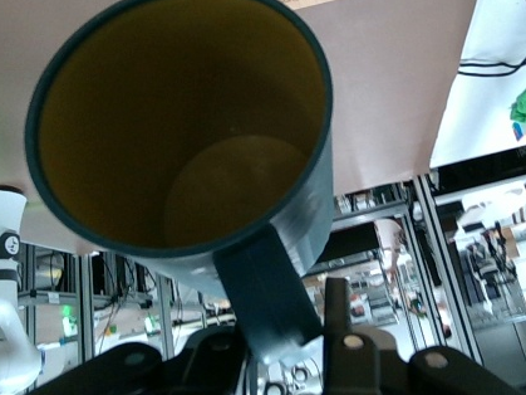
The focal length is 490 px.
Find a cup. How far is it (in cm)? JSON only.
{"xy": [181, 121], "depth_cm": 19.3}
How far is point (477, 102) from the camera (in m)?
1.16
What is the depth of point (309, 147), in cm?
20.3
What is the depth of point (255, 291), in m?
0.12
